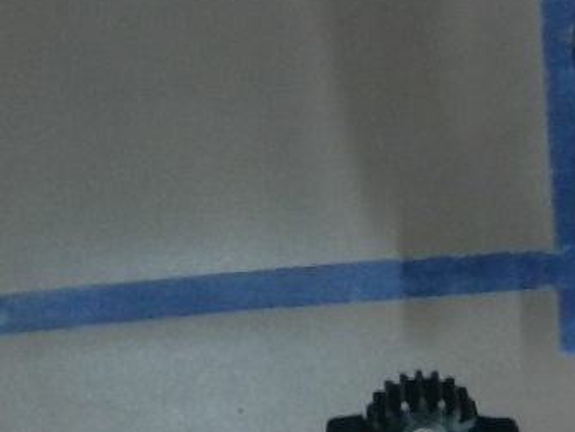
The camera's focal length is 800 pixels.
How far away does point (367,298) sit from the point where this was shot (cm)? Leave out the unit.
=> 19.1
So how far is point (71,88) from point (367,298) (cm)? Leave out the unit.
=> 8.4
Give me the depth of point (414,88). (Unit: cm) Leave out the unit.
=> 17.8
